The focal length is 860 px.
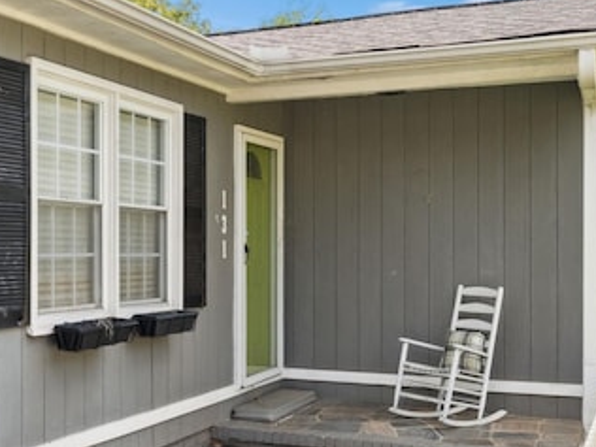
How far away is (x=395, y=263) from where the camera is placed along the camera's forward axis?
645cm

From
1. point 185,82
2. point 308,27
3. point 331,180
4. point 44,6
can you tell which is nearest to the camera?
point 44,6

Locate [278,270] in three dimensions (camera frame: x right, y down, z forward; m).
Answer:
(-0.16, 0.37, 6.69)

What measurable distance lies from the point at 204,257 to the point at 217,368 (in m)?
0.79

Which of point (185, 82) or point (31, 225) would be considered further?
point (185, 82)

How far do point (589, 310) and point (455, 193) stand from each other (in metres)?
1.22

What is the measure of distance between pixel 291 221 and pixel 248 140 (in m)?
0.81

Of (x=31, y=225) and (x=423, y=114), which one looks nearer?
(x=31, y=225)

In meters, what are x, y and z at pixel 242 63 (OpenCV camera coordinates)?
(-0.35, -0.99, 5.39)

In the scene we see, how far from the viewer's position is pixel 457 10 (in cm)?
735

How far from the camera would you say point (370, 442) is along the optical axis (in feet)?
17.6

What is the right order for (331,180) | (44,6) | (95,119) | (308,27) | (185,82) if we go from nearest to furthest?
(44,6), (95,119), (185,82), (331,180), (308,27)

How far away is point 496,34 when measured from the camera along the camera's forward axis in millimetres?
5440

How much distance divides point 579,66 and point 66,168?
290 cm

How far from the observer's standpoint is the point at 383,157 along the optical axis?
256 inches

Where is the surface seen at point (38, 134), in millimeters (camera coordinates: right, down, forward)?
(-1259, -431, 4135)

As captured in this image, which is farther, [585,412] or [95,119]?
[585,412]

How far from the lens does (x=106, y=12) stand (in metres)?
4.06

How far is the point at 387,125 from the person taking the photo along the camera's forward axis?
650 centimetres

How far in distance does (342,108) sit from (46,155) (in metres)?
2.96

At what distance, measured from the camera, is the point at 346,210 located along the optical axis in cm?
659

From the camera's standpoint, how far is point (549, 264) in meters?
6.08

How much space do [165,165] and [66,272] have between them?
1123 millimetres
